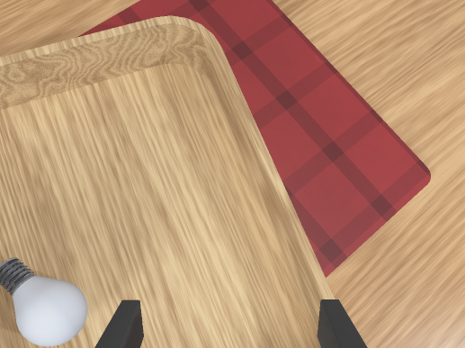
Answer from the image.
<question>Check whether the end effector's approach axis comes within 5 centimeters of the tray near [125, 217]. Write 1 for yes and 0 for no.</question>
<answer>0</answer>
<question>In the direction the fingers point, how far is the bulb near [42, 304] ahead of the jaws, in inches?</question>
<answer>3.0</answer>
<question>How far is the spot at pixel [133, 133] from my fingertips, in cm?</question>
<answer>18.9</answer>
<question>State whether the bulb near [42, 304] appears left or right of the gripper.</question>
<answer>left</answer>
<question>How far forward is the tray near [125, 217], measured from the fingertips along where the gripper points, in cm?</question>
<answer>14.0</answer>
